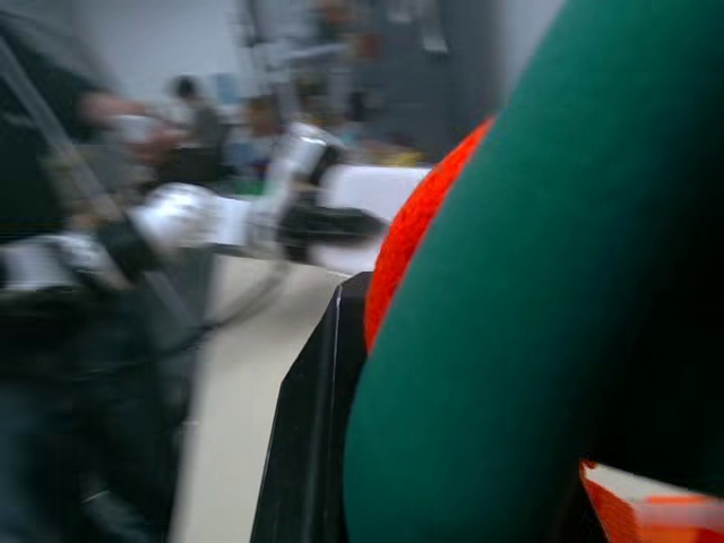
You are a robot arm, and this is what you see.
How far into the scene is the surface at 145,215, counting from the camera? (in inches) 17.1
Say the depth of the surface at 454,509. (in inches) 2.1
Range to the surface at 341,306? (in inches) 3.1
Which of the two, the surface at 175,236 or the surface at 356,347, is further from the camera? surface at 175,236
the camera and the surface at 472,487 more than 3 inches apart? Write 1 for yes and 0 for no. 0
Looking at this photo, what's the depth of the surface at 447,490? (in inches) 2.0
